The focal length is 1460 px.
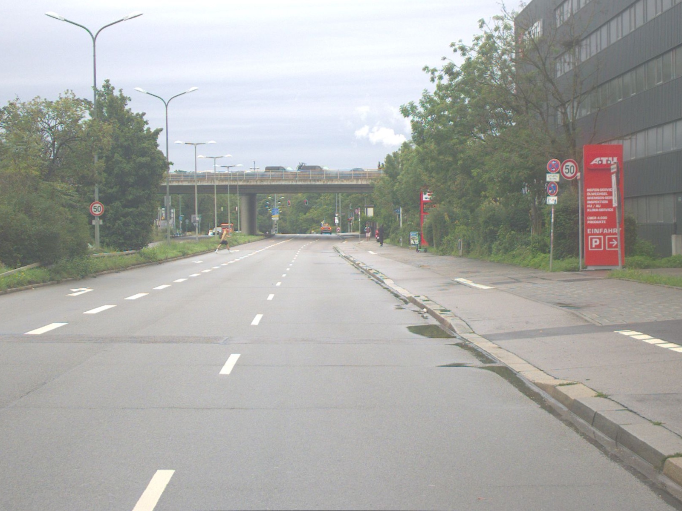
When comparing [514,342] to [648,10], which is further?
[648,10]

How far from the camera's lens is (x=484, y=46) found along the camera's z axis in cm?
5521

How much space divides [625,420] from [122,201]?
5785 cm

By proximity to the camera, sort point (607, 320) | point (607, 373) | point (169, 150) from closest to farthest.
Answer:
point (607, 373) → point (607, 320) → point (169, 150)

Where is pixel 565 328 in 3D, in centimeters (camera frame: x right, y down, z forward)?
(323, 105, 2108)

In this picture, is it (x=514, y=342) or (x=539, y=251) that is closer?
(x=514, y=342)

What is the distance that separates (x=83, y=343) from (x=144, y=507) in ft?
38.6

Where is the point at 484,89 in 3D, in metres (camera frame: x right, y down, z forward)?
(5.47, -6.29, 55.67)

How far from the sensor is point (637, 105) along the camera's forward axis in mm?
51590

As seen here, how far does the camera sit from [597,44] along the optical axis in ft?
160

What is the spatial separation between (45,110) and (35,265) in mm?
10017

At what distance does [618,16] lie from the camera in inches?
2157

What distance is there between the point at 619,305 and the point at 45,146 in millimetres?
24247

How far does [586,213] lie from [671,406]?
111ft

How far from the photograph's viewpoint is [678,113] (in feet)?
150

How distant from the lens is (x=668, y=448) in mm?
9604

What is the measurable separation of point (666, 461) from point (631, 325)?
39.6ft

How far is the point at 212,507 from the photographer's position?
808cm

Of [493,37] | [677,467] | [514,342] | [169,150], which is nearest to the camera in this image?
[677,467]

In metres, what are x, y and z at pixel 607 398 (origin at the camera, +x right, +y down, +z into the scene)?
(2.23, 1.19, 12.30)

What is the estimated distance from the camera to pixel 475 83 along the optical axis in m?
55.8

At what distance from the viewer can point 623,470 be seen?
9433 millimetres

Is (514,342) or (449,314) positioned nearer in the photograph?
(514,342)
